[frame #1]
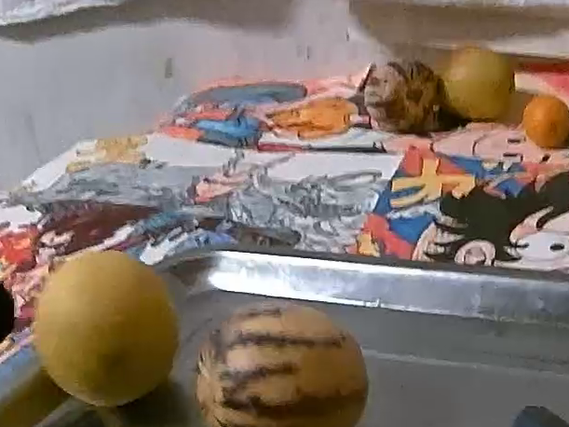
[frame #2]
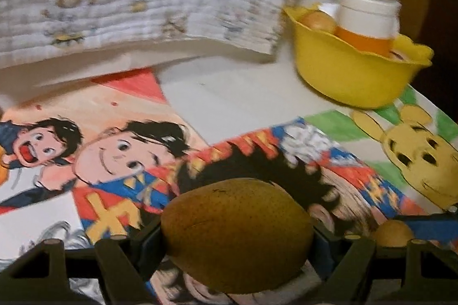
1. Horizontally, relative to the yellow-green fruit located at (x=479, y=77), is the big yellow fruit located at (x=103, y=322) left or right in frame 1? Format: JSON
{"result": "left"}
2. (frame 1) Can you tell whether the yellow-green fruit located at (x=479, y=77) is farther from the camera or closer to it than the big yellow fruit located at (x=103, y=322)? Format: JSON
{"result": "farther"}
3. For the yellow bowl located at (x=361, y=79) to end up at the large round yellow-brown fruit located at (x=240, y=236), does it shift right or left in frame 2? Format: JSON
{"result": "left"}
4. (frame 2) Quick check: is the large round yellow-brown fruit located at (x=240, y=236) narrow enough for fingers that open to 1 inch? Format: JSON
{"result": false}
